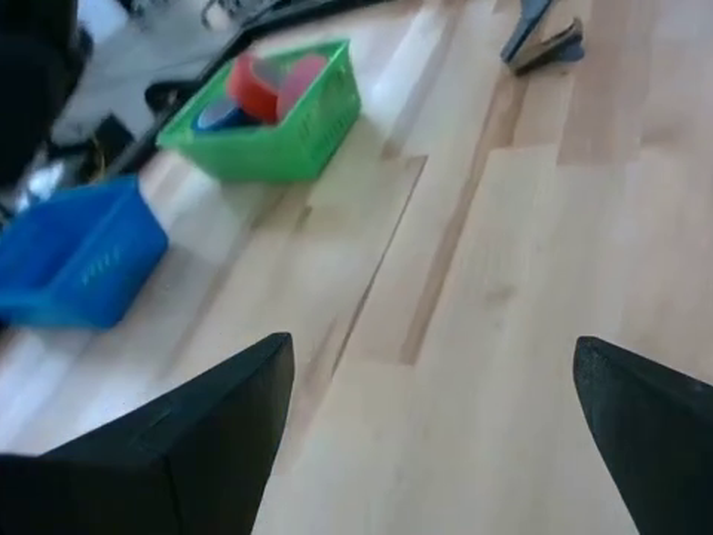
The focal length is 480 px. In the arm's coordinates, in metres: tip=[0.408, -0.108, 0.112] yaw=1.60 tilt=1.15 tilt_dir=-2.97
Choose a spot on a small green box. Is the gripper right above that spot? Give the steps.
Small green box: at (282, 153)
Where the gripper would land: (502, 503)
Gap right in the picture: about -0.115 m
Gap up in the picture: about 0.244 m
Picture right, in the arm's axes = (cos(yaw), sin(yaw)) = (cos(1.60), sin(1.60)) = (-0.029, 1.000)
Picture up, in the arm's axes = (-sin(yaw), cos(yaw)) = (-1.000, -0.029)
Move = gap right * picture right + gap up * picture up = -0.115 * (-0.029, 1.000) + 0.244 * (-1.000, -0.029) = (-0.241, -0.122) m
Target = tip + move = (0.408, -0.108) + (-0.241, -0.122) = (0.167, -0.230) m
Distance to move = sqrt((-0.241)^2 + (-0.122)^2) = 0.270 m
Lined up (within 0.02 m)? 0.270 >= 0.02, so no
